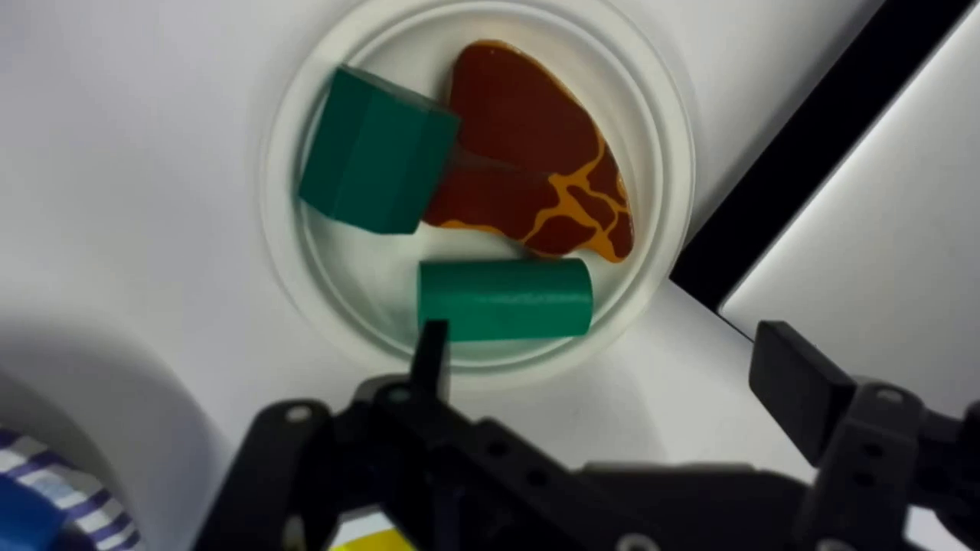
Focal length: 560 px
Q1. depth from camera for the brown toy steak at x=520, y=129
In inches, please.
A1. ~7.7 inches

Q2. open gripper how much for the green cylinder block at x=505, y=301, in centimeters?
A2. ~3.0 centimeters

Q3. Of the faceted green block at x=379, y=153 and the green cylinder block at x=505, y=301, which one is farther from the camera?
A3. the green cylinder block

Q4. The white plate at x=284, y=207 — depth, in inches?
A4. ~7.4 inches

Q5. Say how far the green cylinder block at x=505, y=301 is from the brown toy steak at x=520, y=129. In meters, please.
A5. ~0.061 meters

